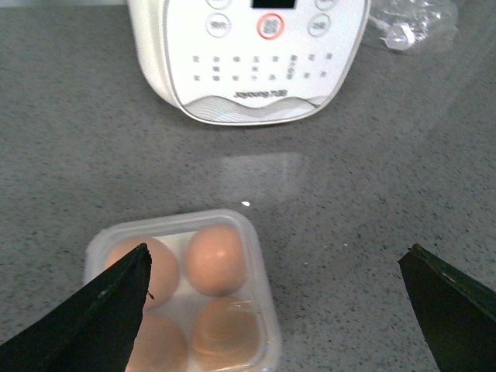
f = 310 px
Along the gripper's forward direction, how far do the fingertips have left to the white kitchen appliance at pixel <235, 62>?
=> 176 mm.
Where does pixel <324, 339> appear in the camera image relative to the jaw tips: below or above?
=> Below.
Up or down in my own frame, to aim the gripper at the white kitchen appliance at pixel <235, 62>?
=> Up.
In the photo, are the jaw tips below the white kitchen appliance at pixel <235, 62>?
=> Yes.
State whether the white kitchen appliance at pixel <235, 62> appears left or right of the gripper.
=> Left.
